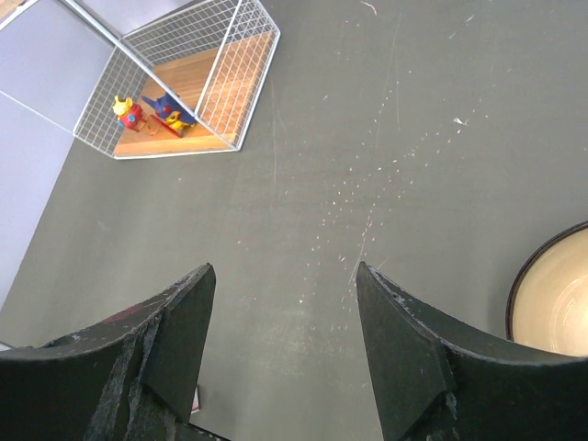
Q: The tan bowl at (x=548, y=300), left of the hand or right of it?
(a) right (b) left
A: a
